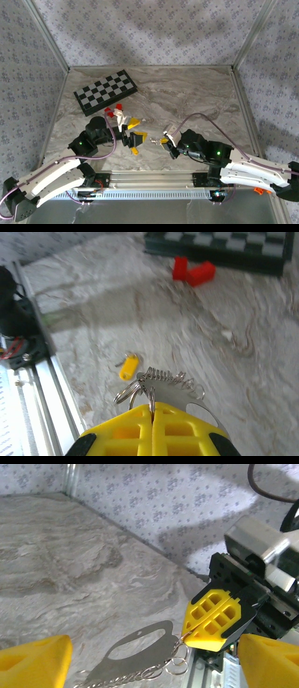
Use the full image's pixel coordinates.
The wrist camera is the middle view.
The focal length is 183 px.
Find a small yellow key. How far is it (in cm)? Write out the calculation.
Pixel: (128, 366)
Opposite edges: (122, 380), (135, 355)
Apparent span = √((135 − 122)² + (380 − 355)²) = 28 px
Actual span ≈ 5.1 cm
Depth = focal length × actual span / apparent span = 183 × 5.1 / 28 = 33.3 cm
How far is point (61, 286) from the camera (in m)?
0.467
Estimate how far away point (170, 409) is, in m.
0.083
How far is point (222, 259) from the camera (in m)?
0.437
